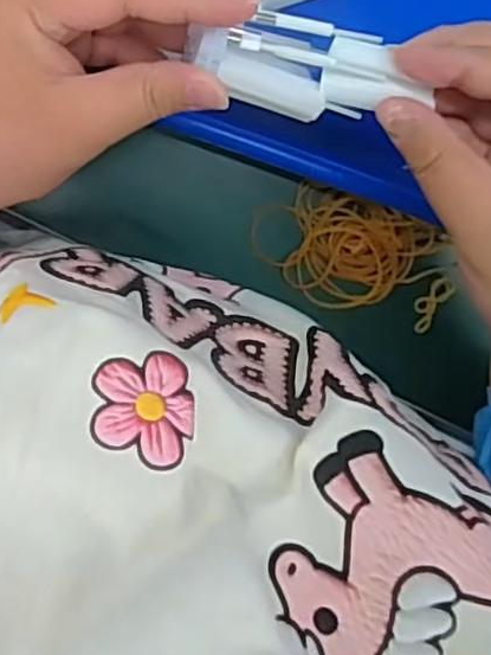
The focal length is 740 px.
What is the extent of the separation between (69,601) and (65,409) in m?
0.048

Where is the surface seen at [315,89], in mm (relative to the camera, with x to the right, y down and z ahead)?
(28, -94, 283)

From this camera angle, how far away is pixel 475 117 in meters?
0.298

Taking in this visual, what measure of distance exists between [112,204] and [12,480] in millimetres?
214

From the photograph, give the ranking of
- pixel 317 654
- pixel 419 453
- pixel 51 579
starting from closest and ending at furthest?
pixel 51 579 < pixel 317 654 < pixel 419 453

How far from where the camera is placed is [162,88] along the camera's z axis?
10.47 inches

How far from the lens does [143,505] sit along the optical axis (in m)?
0.219

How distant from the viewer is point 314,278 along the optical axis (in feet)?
1.305

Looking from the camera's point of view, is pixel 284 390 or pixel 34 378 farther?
pixel 284 390

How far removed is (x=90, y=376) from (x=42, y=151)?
90 millimetres

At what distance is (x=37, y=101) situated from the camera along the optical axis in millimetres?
250

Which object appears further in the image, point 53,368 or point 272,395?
point 272,395

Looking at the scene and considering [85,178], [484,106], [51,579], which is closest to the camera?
[51,579]

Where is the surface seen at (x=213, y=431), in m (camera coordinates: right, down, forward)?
(-0.010, 0.030, 0.241)

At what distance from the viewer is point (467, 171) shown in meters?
0.274

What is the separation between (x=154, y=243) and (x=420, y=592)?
0.782 ft

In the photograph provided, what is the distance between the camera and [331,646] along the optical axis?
0.227m

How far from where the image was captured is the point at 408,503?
23.7cm

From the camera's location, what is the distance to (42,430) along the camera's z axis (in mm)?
217

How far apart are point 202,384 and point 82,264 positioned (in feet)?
0.226

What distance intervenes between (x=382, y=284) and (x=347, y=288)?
0.019m

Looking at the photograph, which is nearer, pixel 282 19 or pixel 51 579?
pixel 51 579

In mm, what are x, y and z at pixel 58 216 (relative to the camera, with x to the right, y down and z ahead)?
(-100, -60, 389)
